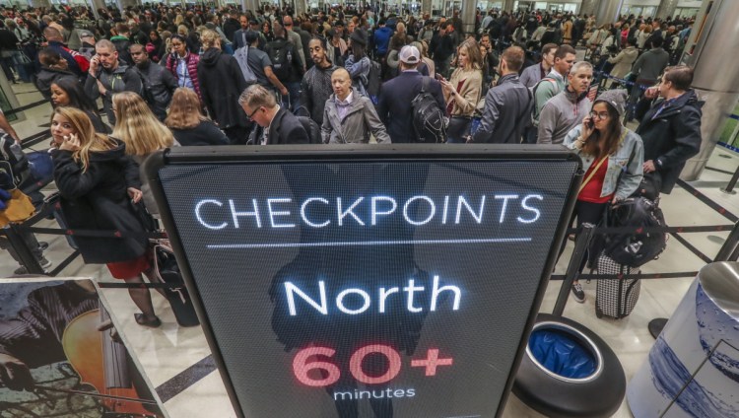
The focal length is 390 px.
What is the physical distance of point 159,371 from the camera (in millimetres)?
3117

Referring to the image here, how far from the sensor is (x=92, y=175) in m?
2.68

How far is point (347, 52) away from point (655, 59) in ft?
21.3

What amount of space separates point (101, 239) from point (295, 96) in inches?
207

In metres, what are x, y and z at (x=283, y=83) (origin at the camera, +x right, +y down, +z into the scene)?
(-1.61, -2.34, 7.20)

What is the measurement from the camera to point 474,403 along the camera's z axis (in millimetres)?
1451

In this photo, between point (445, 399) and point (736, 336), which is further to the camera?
point (736, 336)

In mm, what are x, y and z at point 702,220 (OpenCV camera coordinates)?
(4378, 149, 5094)

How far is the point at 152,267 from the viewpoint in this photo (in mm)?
3369

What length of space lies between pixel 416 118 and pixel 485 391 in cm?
320

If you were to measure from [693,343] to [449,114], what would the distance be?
3.52 m

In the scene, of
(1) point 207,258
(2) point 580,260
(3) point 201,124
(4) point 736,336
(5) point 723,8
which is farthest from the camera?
(5) point 723,8

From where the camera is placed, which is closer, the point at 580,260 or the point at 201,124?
the point at 580,260

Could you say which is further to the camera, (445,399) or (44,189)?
(44,189)

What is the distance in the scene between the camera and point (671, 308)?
3.74 metres

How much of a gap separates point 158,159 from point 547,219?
96 centimetres

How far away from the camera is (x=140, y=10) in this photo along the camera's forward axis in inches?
765

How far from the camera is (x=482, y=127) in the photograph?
3.94 meters

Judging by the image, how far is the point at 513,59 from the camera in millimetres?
4051

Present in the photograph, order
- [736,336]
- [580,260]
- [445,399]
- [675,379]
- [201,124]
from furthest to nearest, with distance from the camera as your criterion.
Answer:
[201,124] > [580,260] > [675,379] > [736,336] > [445,399]

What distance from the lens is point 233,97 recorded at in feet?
17.8

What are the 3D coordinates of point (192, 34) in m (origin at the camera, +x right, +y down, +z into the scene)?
(-4.05, -3.99, 8.87)

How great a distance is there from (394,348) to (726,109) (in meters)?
7.00
